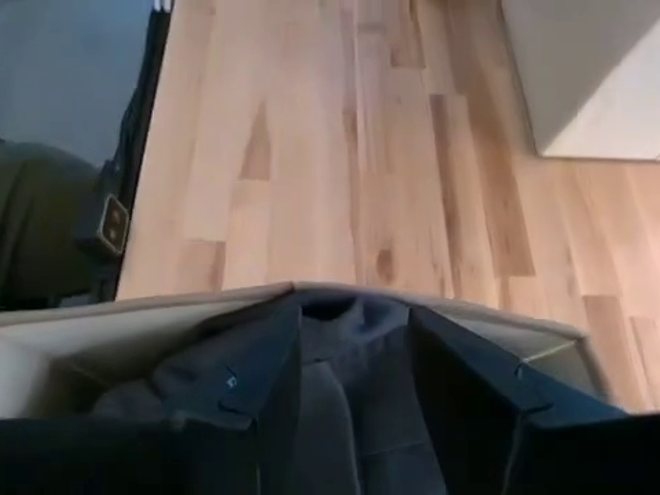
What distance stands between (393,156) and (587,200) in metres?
0.22

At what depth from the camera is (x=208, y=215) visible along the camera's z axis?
0.45 m

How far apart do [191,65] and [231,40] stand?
6.2cm

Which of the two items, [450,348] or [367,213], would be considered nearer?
[450,348]

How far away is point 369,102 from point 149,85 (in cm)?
25.6

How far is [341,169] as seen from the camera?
1.586 feet

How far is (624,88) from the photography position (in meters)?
0.40

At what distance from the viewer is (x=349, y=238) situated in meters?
0.45

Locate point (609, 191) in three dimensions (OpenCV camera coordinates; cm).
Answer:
(30.9, -6.2, 49.8)

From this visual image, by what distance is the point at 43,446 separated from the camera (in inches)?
1.41

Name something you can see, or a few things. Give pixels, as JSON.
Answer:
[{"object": "dark clothes", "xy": [347, 399]}]

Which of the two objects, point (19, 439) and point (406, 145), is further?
point (406, 145)

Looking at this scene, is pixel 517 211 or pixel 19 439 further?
pixel 517 211

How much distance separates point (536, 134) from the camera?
0.50 m

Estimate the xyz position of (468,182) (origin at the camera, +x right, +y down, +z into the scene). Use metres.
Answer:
(0.150, -0.071, 0.489)

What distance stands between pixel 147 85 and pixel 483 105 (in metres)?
0.39

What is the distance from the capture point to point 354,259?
0.44 m

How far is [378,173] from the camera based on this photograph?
48.5 centimetres
